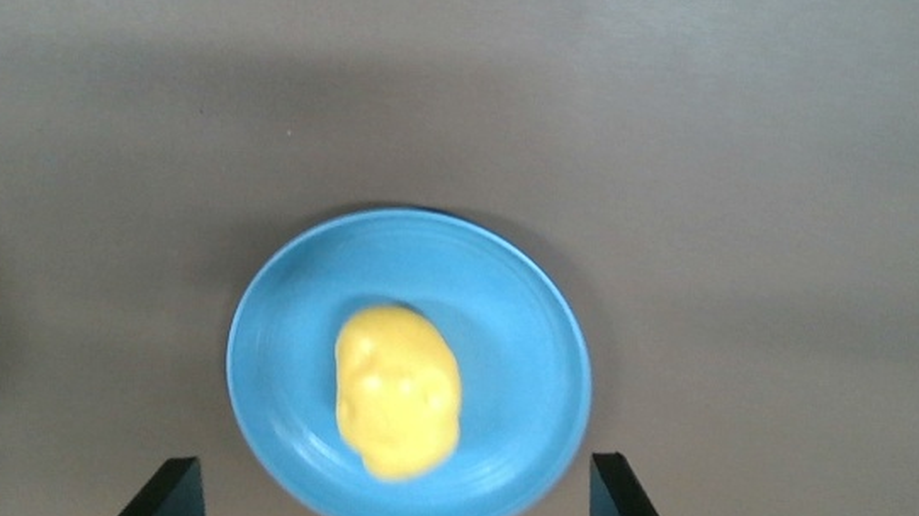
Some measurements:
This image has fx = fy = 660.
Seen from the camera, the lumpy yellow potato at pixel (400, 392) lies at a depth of 32.4cm.
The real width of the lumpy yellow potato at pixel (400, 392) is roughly 6.2cm.
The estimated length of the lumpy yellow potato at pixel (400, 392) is 9.1cm.
